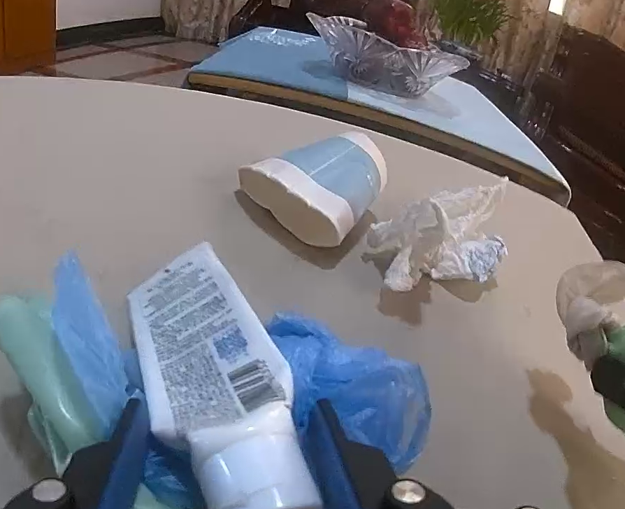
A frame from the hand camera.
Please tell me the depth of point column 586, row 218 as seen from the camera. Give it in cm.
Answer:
Roughly 168cm
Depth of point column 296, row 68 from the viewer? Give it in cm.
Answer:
Roughly 63cm
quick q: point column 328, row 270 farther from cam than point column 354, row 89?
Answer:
No
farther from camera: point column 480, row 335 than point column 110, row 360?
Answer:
Yes
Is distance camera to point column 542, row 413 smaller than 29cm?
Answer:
Yes
